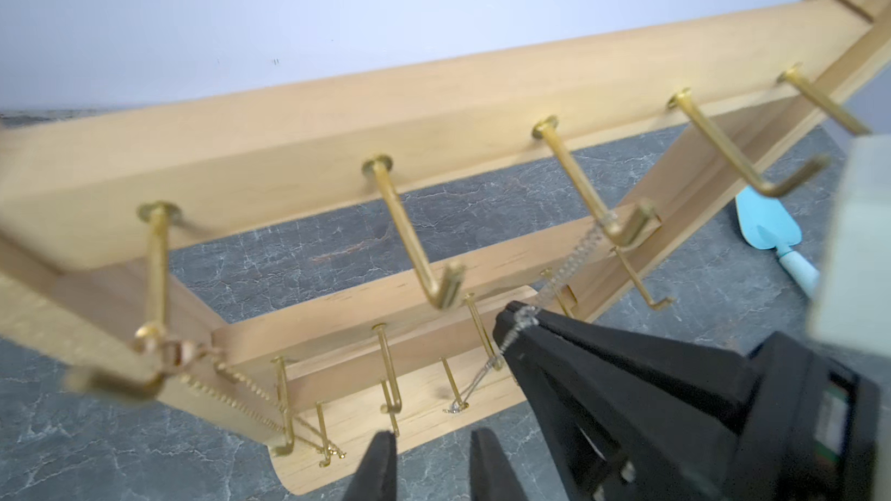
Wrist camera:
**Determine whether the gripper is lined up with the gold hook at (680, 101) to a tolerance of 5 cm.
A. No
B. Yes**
A.

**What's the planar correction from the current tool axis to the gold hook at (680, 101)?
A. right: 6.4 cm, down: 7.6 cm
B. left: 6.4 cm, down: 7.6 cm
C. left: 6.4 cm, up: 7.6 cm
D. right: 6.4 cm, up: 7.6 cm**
D.

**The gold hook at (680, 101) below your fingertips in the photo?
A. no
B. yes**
A.

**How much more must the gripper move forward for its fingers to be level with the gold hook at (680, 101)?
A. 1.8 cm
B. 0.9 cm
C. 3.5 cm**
C.

